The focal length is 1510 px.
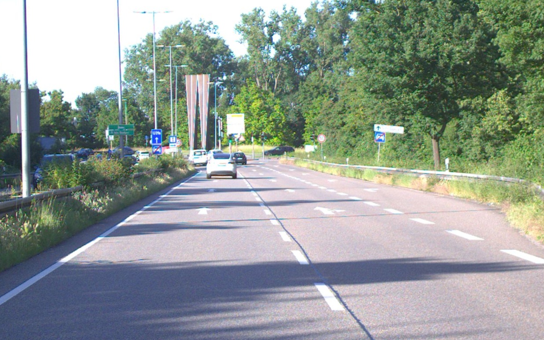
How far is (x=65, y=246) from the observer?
80.7 ft

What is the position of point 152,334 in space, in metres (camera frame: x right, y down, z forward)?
(-0.99, 1.36, 12.52)

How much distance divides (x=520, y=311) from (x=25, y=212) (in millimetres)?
13821

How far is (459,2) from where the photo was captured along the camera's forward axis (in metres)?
65.0

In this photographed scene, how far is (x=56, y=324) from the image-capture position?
13.4m

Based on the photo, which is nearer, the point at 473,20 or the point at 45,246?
the point at 45,246

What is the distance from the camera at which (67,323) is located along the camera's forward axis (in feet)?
43.8

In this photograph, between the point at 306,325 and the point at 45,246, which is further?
the point at 45,246

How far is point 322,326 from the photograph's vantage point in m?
13.1

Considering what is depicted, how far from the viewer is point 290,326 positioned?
1310cm

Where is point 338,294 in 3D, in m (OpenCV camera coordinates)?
(0.70, 1.32, 16.03)

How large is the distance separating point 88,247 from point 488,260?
6.82 meters

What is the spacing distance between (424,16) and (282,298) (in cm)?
5381

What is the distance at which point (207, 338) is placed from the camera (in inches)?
484

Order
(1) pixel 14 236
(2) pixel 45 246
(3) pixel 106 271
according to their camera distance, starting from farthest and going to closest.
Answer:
(2) pixel 45 246, (1) pixel 14 236, (3) pixel 106 271

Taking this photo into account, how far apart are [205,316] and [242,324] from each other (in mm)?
702

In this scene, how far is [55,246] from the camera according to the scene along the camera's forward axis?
78.5 feet

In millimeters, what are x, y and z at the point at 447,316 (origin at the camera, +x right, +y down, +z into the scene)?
(1628, 1351, 14004)

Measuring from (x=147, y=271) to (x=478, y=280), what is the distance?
4.34 m

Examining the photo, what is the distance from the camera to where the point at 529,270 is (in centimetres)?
1949

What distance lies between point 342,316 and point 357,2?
5649 centimetres

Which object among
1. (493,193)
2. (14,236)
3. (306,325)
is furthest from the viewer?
(493,193)
